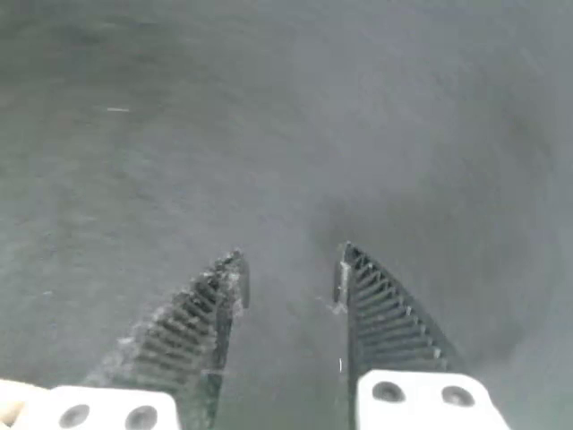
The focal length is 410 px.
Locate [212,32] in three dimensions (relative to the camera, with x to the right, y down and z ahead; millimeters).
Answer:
(-26, -65, 152)

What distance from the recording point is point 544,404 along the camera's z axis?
25.6 centimetres

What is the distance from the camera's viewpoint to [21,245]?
16.4 cm

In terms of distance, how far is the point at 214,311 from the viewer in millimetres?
101

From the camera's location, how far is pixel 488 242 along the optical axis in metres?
0.21

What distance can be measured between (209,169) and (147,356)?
9.4cm

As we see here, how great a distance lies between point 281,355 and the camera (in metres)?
0.21

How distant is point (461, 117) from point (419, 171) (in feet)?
0.10

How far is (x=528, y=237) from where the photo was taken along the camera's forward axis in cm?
21.0

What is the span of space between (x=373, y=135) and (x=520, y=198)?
8.6cm

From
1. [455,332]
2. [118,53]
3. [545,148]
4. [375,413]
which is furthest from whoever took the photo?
[455,332]

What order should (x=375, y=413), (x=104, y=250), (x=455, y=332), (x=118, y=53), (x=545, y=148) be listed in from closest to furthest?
(x=375, y=413) < (x=118, y=53) < (x=104, y=250) < (x=545, y=148) < (x=455, y=332)

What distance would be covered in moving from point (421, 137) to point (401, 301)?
102 millimetres

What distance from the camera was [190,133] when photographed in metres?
0.16

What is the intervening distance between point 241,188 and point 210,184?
0.01 metres

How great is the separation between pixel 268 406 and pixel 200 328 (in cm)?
14.2

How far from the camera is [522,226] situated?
207mm

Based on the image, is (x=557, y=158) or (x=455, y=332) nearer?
(x=557, y=158)

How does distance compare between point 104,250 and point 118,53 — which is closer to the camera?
point 118,53

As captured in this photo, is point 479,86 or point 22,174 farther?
point 479,86

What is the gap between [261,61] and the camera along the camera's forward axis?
0.518ft

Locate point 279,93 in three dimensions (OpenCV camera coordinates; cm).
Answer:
(-0.1, -4.6, 16.3)

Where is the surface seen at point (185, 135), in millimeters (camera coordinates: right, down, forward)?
(-38, -29, 162)
